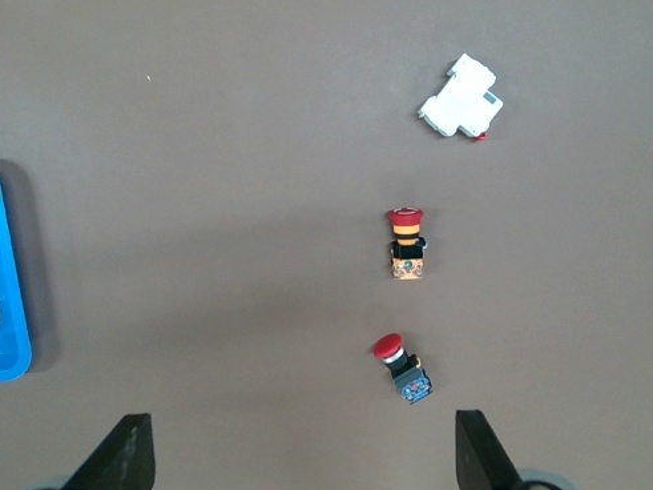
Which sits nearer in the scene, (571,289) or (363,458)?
(571,289)

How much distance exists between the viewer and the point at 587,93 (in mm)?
555

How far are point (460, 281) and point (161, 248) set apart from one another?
356 mm

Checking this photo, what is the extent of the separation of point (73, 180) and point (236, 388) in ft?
1.036

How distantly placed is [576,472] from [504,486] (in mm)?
640

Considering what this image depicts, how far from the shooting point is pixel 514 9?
1.784 feet

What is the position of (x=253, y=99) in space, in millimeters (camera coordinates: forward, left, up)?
(577, 82, 164)

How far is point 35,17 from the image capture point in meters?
0.573

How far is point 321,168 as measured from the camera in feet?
1.929

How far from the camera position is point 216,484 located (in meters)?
0.673

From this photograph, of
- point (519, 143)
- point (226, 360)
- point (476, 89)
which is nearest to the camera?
point (476, 89)

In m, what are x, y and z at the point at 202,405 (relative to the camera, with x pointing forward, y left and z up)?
(0.652, 0.155, -0.201)

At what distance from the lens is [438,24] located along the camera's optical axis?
55.1 centimetres

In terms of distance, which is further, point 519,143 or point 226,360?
point 226,360

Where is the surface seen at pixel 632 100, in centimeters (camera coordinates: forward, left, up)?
(55.4, -33.8, 16.0)

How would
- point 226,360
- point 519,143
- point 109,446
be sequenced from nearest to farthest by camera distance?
point 109,446 < point 519,143 < point 226,360

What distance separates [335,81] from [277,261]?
21.6 cm

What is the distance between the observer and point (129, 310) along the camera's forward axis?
0.633 m

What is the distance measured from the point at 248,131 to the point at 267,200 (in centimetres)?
8.2

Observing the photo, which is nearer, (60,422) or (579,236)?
(579,236)

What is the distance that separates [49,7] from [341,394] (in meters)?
0.560

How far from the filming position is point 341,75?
1.861ft

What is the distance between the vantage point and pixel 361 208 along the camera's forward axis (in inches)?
23.39
